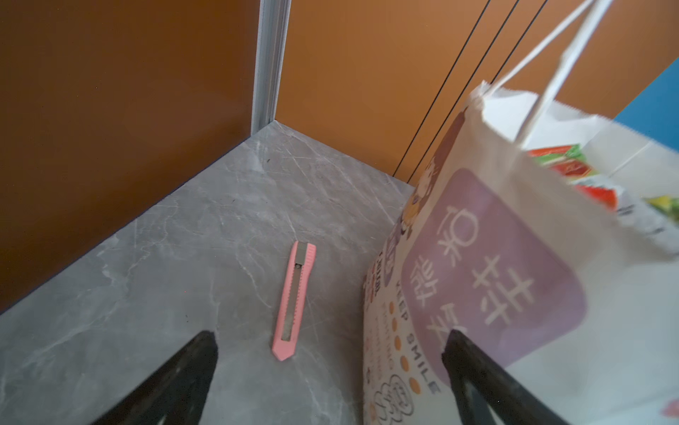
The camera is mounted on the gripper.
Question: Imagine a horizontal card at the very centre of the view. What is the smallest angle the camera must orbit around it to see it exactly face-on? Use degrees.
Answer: 49

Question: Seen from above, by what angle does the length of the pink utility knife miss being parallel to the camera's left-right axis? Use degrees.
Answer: 84

